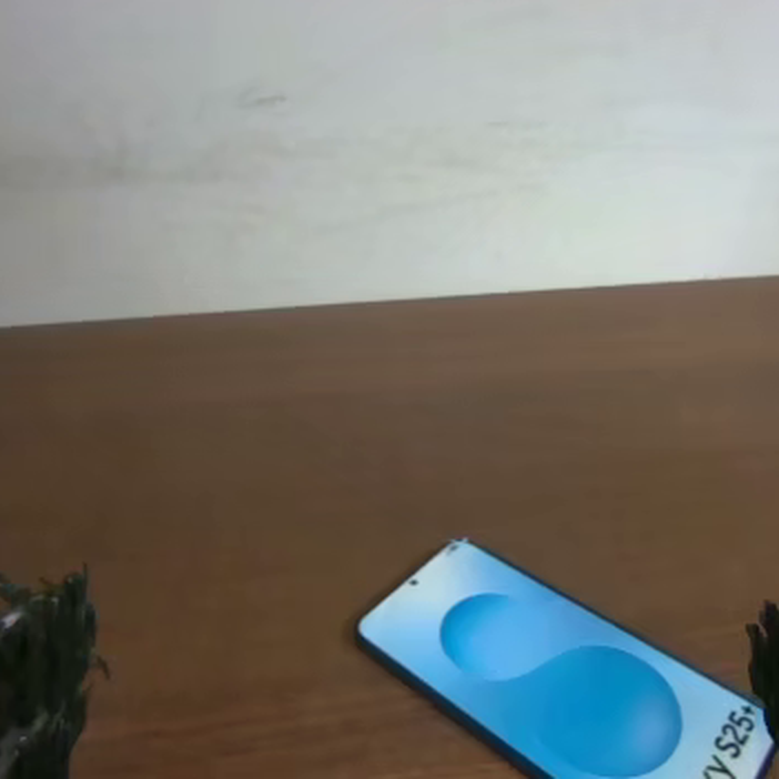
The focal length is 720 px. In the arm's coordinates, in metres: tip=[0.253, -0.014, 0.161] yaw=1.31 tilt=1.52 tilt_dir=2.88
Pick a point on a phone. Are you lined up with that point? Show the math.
Phone: pixel (582, 702)
Spot straight below the gripper: below the image
Gap right in the image ≈ 0.050 m
Gap up in the image ≈ 0.115 m
Image right, in the arm's axes = (cos(yaw), sin(yaw)) = (cos(1.31), sin(1.31)) = (0.258, 0.966)
Image up, in the arm's axes = (-sin(yaw), cos(yaw)) = (-0.966, 0.258)
Move = gap right × image right + gap up × image up = 0.050 × (0.258, 0.966) + 0.115 × (-0.966, 0.258) = (-0.098, 0.078) m
Target = tip + move = (0.253, -0.014) + (-0.098, 0.078) = (0.155, 0.064) m
Length of the move = √((-0.098)² + 0.078²) = 0.125 m
Lined up (within 0.02 m)? 0.125 ≥ 0.02, so no
